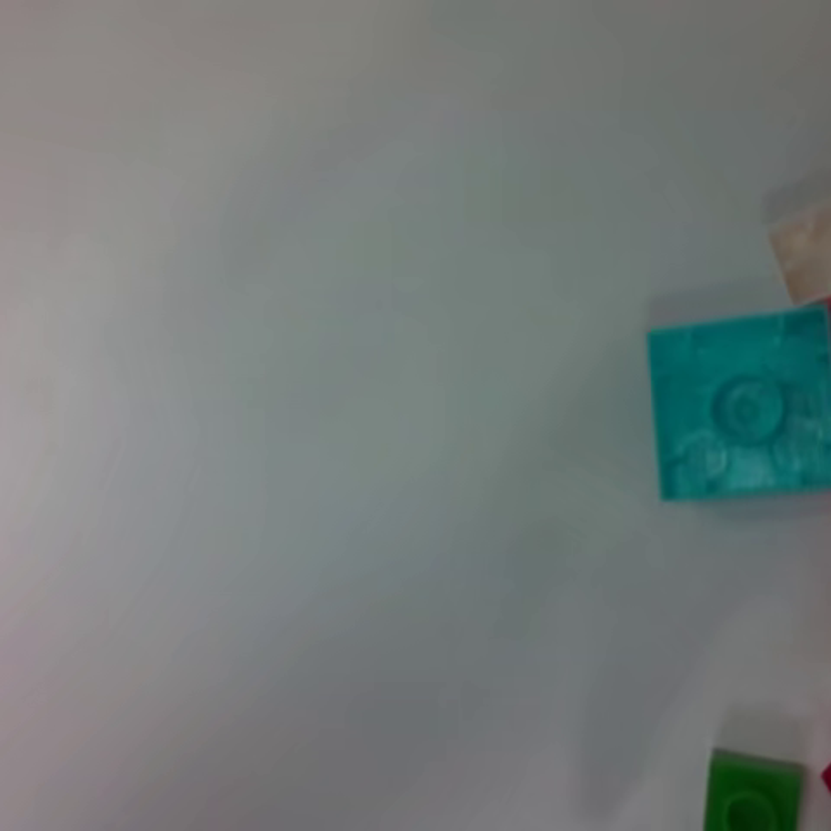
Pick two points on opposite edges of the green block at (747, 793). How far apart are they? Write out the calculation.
True size ≈ 1.6 cm
Opposite edges: (707, 789), (799, 799)
Size in pixels = sqrt((799 - 707)^2 + (799 - 789)^2) = 93 px
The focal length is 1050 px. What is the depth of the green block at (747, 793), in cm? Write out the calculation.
Distance = focal length * true size / size in pixels = 1050 * 1.6 / 93 = 18.1 cm
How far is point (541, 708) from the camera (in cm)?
20.4
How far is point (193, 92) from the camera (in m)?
0.247
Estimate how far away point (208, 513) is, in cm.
23.4
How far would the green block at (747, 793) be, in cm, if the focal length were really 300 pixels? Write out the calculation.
Distance = focal length * true size / size in pixels = 300 * 1.6 / 93 = 5.2 cm
